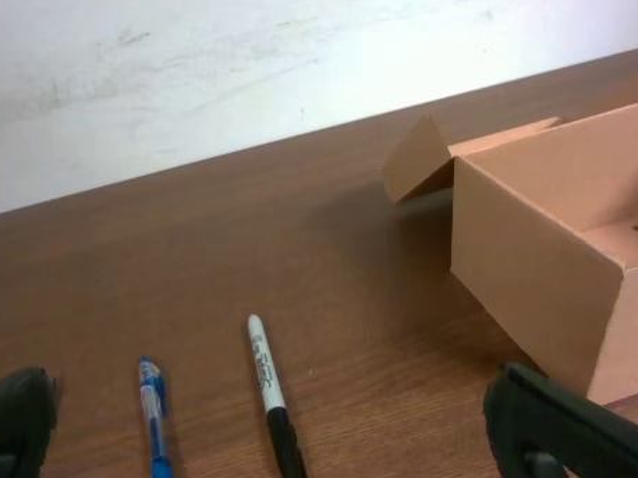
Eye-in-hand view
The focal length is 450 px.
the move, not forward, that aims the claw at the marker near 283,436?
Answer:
Right by 0.6 cm, down by 14.8 cm
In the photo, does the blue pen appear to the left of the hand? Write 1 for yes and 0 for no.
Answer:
1
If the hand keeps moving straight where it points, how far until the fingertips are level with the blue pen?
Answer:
16.7 cm
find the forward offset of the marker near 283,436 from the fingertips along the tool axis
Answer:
10.8 cm
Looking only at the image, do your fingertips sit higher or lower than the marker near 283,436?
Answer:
Higher
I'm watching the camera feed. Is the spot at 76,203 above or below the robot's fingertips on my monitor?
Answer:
Above
